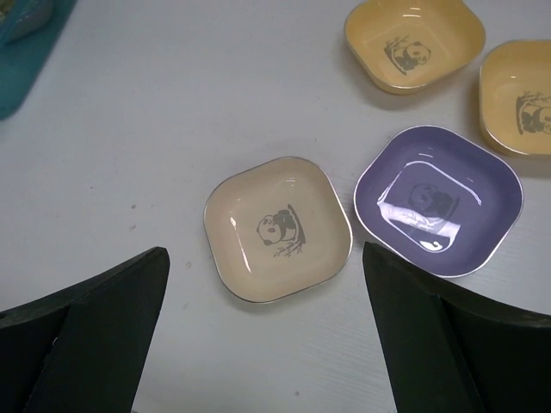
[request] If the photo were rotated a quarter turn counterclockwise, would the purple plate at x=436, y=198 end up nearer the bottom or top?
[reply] Top
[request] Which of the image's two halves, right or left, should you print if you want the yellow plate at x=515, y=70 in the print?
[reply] Right
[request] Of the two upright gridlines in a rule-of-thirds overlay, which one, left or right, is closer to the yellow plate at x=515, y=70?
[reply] Right
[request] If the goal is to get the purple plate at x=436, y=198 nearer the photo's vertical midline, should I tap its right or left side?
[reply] Right
